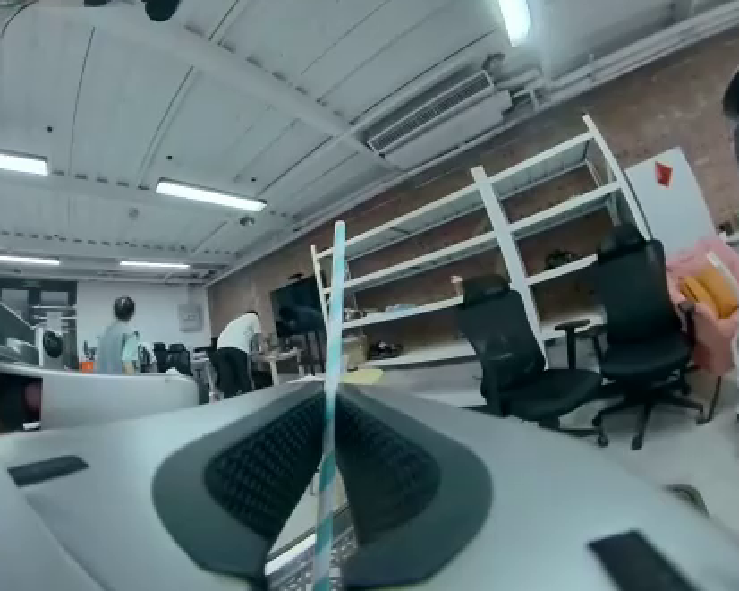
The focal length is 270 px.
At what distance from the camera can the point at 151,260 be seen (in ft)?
11.01

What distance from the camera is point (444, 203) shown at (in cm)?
206.4

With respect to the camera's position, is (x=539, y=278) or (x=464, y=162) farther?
(x=464, y=162)

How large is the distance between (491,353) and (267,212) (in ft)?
10.26

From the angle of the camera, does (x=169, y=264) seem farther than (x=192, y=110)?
Yes

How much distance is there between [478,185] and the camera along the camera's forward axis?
74.74 inches

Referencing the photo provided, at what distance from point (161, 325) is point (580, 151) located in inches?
252.62

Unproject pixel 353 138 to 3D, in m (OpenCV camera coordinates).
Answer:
(-0.118, -1.364, 2.101)

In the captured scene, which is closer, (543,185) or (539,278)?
(539,278)

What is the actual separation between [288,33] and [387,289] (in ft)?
8.21

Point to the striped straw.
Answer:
(331, 326)

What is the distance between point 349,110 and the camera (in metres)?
1.94

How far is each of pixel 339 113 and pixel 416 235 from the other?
1441 millimetres

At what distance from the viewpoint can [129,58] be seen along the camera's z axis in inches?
32.44

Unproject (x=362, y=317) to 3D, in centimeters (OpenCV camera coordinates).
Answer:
(-6.8, 22.1, 266.5)

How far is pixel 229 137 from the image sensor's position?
182.4cm

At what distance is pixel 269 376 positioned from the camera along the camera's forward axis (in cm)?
359.1

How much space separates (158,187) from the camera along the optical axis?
1699mm
